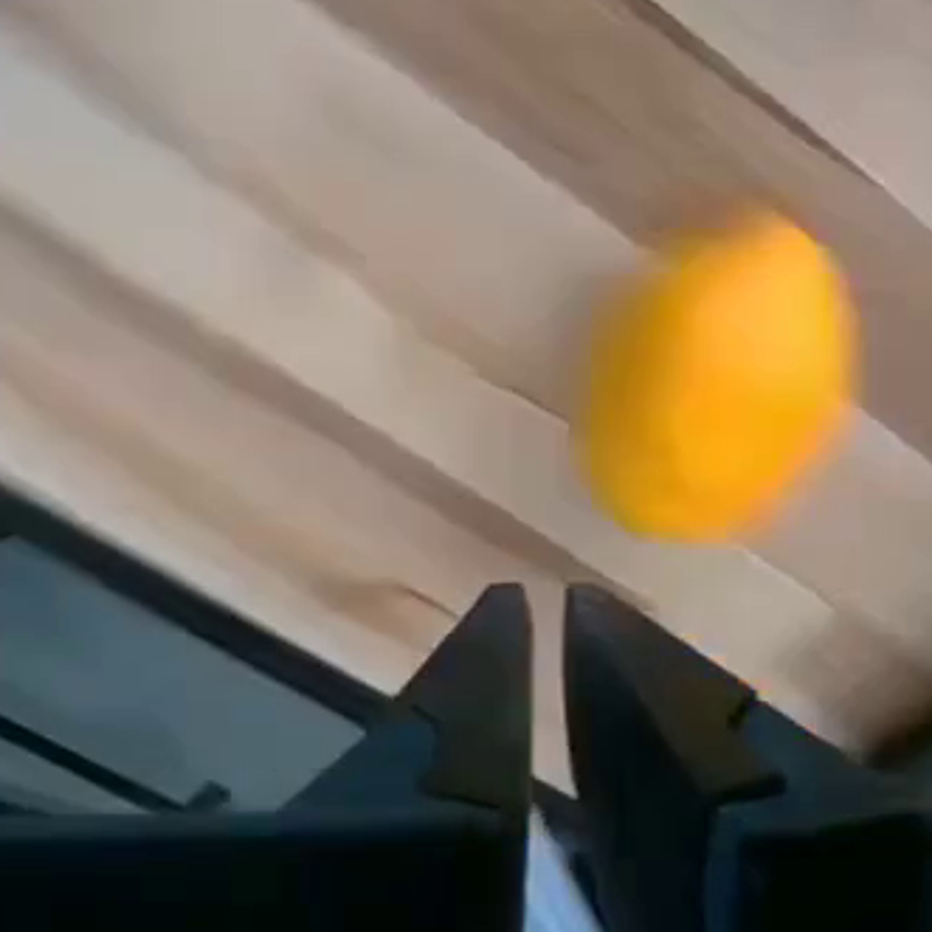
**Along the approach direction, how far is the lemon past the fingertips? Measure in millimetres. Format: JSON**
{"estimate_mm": 96}

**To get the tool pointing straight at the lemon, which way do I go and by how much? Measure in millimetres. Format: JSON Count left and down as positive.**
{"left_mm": -42, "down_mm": -4}

